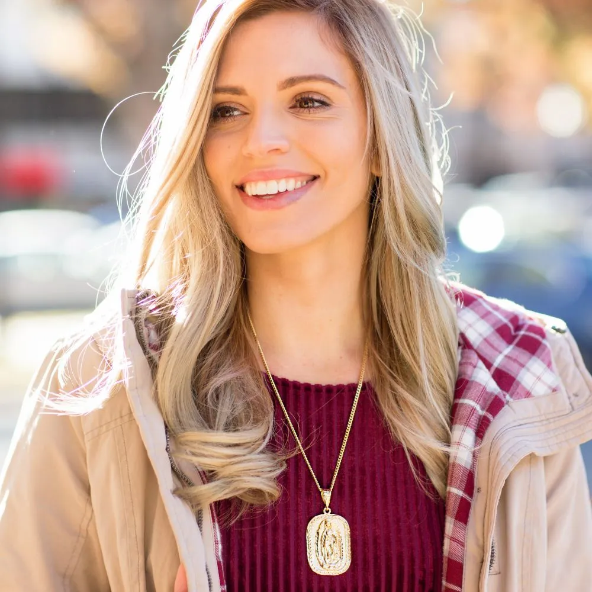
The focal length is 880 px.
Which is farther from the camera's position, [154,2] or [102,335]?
[154,2]

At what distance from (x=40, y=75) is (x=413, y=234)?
710 inches

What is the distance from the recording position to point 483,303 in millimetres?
2879

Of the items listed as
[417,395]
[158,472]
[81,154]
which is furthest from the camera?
[81,154]

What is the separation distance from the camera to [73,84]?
19.3 m

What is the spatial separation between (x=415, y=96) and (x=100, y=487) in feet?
4.83

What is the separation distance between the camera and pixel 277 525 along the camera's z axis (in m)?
2.38

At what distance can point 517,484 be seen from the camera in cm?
238

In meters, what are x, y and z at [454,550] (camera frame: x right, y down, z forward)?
(0.42, 0.68, 2.36)

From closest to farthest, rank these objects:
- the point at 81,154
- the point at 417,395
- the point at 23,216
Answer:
the point at 417,395
the point at 23,216
the point at 81,154

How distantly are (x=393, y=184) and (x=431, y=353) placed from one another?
0.53m

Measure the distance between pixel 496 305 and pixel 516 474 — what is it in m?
0.67

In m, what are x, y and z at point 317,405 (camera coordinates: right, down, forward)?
(0.06, 0.32, 2.59)

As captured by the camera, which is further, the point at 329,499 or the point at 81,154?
the point at 81,154

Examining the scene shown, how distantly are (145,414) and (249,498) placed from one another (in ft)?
1.21

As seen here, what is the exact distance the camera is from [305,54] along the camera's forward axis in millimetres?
2484

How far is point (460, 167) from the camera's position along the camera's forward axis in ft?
77.5

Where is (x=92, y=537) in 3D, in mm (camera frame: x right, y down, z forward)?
(-524, 623, 2266)

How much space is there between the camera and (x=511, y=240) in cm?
948

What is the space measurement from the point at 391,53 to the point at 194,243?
2.71ft

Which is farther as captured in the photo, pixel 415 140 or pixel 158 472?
pixel 415 140

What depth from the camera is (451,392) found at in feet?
8.71

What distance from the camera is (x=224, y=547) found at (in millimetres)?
2316
